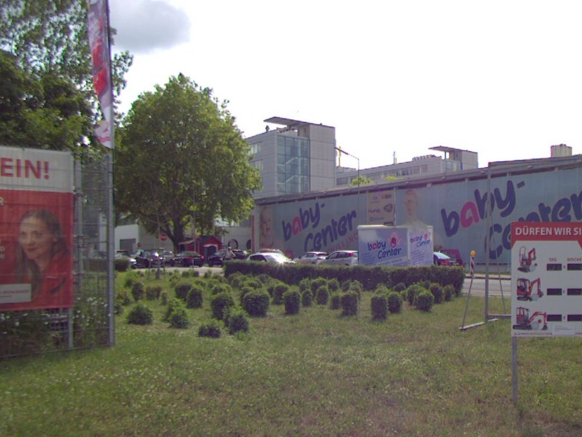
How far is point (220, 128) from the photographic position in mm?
68708

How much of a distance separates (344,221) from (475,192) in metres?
15.4

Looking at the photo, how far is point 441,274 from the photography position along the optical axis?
16926mm

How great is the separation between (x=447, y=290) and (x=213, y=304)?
7050 millimetres

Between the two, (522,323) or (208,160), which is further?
(208,160)

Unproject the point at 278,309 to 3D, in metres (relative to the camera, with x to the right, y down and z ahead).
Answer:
(-0.25, 1.92, 12.82)

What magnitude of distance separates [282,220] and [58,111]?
3378 centimetres

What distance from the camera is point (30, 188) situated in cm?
692

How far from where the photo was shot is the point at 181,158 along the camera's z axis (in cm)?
6680

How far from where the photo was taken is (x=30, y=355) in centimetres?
677

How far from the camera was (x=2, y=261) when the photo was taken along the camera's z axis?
22.0 feet

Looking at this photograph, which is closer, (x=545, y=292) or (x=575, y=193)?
(x=545, y=292)

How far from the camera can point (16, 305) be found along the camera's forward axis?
22.1 feet

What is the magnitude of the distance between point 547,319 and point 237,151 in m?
74.7

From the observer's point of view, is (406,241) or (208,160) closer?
(406,241)

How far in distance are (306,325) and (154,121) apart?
60397 millimetres

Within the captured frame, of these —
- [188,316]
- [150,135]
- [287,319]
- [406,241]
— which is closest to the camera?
[188,316]

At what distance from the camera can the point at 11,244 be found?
6.78 meters

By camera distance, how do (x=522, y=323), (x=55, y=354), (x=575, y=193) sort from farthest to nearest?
(x=575, y=193)
(x=55, y=354)
(x=522, y=323)

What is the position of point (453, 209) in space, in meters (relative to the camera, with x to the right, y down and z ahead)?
(12.48, -0.69, 43.43)

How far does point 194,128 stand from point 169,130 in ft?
12.3

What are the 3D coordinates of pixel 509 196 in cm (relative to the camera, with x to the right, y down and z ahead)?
(1527, -153, 3919)

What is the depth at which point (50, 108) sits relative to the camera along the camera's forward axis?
30763 millimetres
